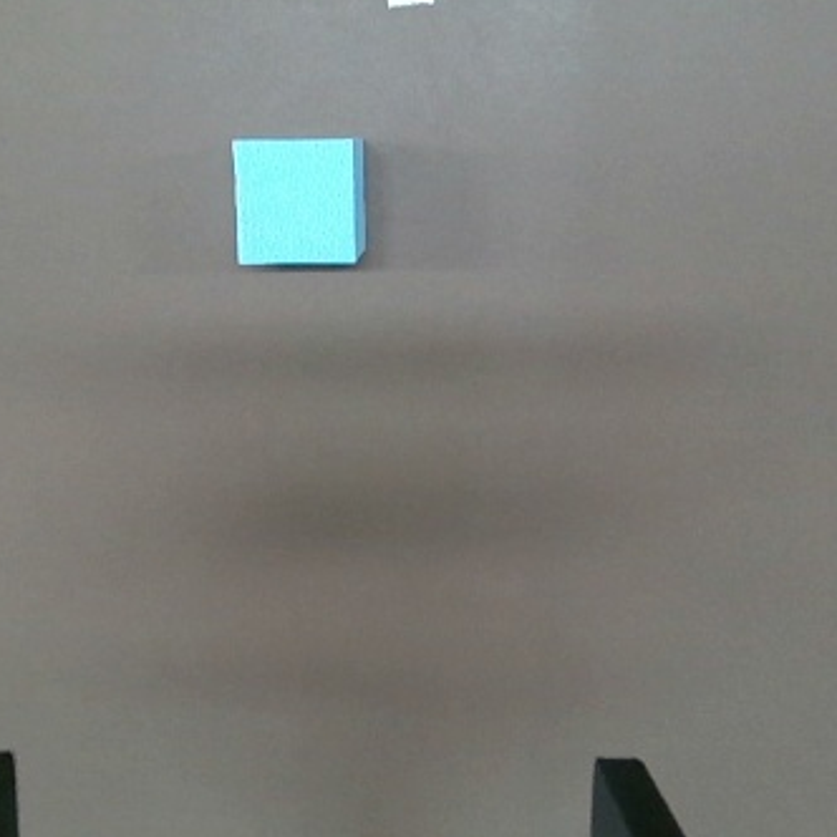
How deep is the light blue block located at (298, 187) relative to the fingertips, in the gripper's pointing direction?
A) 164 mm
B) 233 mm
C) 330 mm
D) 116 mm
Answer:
C
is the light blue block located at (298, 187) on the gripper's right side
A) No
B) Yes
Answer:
A
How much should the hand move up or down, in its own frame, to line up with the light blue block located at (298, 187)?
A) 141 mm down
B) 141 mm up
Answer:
B
